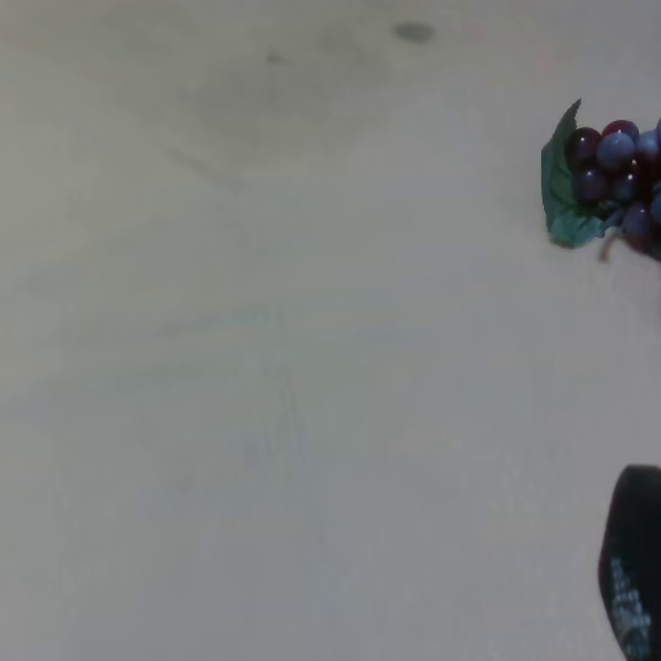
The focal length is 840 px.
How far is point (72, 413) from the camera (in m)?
0.388
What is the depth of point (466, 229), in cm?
45.4
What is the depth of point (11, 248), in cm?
43.6
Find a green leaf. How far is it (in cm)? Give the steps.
Location: (572, 223)
Opposite edges: (555, 129), (583, 243)
Apparent span = sqrt((583 - 555)**2 + (243 - 129)**2) = 117 px
Actual span ~ 6.2 cm
Depth = focal length * actual span / apparent span = 840 * 6.2 / 117 = 44.5 cm
